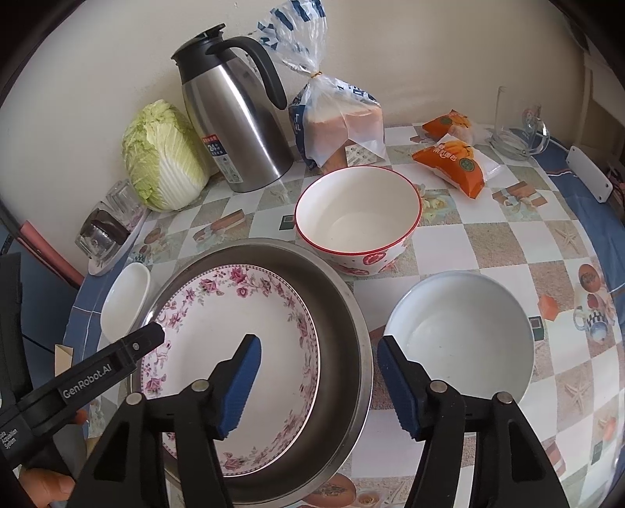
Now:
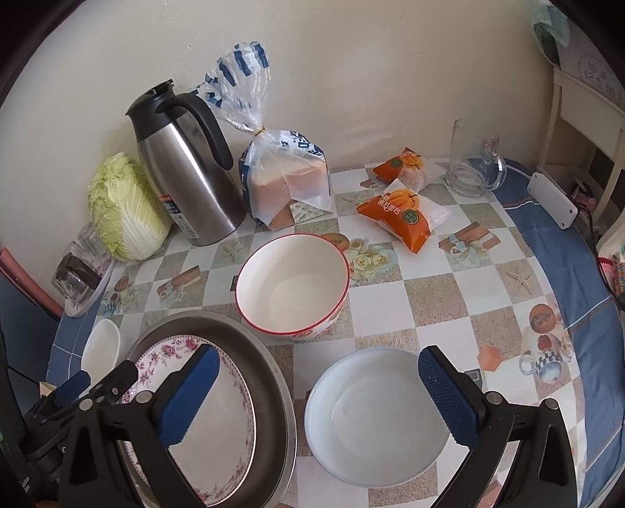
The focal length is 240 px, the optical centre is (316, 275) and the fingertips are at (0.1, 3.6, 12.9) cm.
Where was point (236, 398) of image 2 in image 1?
[291, 334]
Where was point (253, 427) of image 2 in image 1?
[315, 367]
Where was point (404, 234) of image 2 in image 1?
[461, 180]
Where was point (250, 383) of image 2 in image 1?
[312, 313]
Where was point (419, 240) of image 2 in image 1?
[476, 188]
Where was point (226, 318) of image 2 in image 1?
[283, 244]
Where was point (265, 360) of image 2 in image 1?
[334, 284]
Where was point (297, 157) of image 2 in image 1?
[354, 100]
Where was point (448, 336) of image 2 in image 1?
[511, 279]
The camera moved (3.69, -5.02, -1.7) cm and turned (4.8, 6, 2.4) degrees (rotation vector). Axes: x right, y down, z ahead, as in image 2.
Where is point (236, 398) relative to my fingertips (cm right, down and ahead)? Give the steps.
Same point in image 1: (291, 334)
Lens distortion: too large to triangulate
Depth ~ 19.6 cm
Right of the camera ~ -7.5 cm
Down from the camera ~ 11.6 cm
From the fingertips = (right, down, depth) - fingertips = (-7.5, 11.6, 19.6) - (0.1, 3.6, 12.9) = (-7.6, 8.0, 6.7) cm
Between the fingers? no
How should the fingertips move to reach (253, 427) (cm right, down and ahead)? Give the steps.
Same point in image 1: (315, 367)
Lens distortion: too large to triangulate
Depth ~ 15.5 cm
Right of the camera ~ -4.9 cm
Down from the camera ~ 11.8 cm
From the fingertips = (right, down, depth) - fingertips = (-4.9, 11.8, 15.5) - (0.1, 3.6, 12.9) = (-5.0, 8.2, 2.6) cm
Between the fingers? no
